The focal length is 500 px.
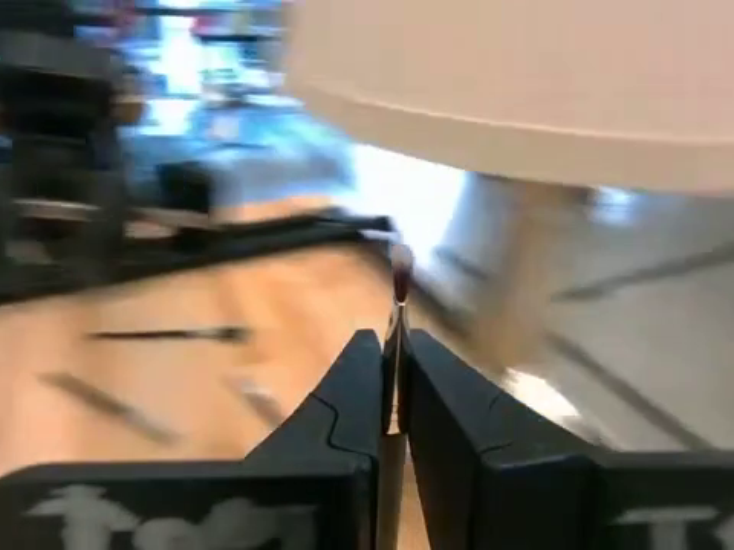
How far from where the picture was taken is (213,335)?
505 millimetres

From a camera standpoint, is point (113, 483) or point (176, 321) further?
point (176, 321)

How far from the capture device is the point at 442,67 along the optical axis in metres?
0.153

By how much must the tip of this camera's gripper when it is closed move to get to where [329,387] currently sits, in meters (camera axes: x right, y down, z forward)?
(-0.013, 0.000, -0.033)

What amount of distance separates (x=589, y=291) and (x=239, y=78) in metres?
3.030

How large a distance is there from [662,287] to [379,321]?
216.9 centimetres

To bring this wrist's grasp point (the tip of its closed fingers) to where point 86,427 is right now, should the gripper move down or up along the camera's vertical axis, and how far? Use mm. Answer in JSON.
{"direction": "down", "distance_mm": 105}

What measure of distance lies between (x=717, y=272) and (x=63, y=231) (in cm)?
282.8

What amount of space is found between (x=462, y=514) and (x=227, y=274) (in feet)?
1.871

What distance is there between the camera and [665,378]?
1.746 metres

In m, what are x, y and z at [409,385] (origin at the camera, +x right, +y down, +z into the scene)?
(0.008, 0.021, 0.093)

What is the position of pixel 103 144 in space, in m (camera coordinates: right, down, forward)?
(-0.152, -0.075, 0.279)

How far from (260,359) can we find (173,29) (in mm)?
3863

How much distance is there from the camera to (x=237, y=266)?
2.044ft

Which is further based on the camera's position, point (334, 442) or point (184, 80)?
point (184, 80)

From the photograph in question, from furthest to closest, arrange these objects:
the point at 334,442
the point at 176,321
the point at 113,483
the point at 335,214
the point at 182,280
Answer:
the point at 335,214
the point at 182,280
the point at 176,321
the point at 334,442
the point at 113,483

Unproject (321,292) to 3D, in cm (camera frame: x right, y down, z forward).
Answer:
(-5.4, 2.0, 58.4)

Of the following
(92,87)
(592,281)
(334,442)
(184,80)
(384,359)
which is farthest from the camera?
(184,80)

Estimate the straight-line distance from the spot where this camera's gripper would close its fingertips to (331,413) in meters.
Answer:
0.042

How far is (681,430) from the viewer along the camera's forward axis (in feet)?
5.056

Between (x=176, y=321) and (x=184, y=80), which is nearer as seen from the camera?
(x=176, y=321)

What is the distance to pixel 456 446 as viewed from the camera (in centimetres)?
6.9

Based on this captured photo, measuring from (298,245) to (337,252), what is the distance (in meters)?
0.054

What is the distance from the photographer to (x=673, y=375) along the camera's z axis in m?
1.764

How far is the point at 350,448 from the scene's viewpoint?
0.060 metres

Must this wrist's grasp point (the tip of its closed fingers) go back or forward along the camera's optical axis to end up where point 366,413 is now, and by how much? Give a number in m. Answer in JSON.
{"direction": "back", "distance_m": 0.040}

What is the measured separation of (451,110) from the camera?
0.153 meters
